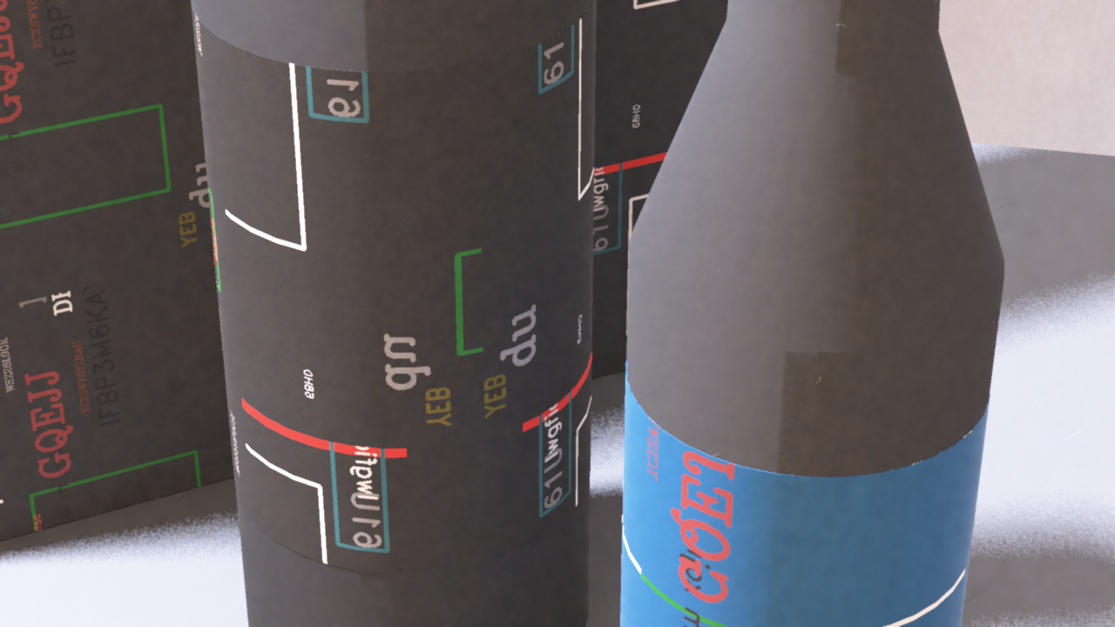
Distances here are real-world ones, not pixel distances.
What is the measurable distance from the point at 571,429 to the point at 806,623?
10.2cm

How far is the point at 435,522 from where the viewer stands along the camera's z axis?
1.425 ft

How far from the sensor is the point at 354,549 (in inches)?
17.26

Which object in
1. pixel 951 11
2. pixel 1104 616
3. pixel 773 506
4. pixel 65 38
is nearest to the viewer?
pixel 773 506

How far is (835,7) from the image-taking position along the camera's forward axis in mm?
315

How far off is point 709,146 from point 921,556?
77 mm

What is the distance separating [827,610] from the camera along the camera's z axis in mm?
354

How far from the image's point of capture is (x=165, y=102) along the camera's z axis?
479 mm

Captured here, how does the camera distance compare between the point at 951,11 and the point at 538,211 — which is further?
the point at 951,11

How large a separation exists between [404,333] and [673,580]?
79mm

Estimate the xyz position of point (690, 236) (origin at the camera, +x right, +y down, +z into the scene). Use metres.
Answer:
(0.020, -0.012, 0.335)

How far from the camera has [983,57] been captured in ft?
2.934

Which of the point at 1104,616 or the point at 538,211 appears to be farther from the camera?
the point at 1104,616

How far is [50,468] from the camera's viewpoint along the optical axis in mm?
510

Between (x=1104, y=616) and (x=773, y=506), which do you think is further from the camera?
(x=1104, y=616)

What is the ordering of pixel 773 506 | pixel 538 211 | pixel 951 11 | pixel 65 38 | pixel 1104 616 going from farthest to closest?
pixel 951 11, pixel 1104 616, pixel 65 38, pixel 538 211, pixel 773 506

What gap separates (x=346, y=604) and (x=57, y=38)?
0.133 meters

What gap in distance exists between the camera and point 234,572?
1.656 ft

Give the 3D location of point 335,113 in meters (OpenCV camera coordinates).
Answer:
(-0.039, -0.035, 0.388)

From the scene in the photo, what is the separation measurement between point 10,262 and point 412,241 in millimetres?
122

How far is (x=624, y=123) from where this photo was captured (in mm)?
538

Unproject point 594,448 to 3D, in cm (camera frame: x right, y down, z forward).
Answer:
(0.9, 3.3, 54.8)

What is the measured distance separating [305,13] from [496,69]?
35mm
